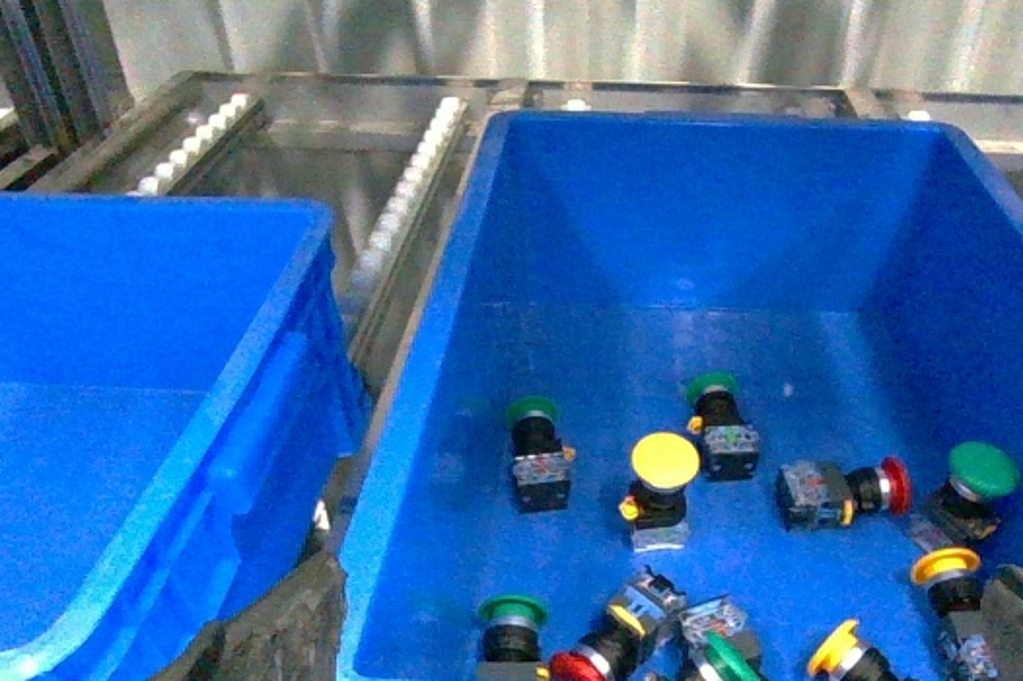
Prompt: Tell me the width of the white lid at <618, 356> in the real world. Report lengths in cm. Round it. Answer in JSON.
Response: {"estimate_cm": null}

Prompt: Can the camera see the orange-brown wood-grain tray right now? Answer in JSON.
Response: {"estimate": false}

